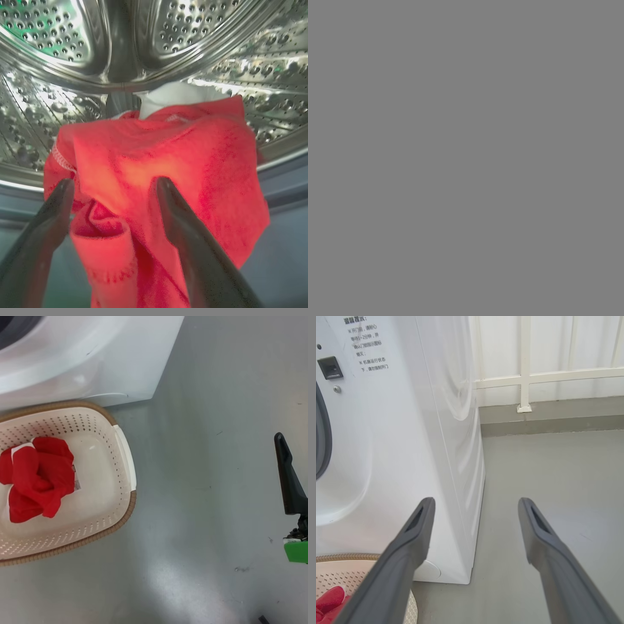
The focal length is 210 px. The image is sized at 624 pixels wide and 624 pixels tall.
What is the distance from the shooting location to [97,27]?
1.040 ft

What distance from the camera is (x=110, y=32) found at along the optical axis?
0.33m

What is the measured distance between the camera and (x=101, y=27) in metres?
0.32

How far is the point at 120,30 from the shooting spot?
1.083 feet

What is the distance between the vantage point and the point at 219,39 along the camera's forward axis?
0.35 meters

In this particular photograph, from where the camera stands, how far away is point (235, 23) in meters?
0.34
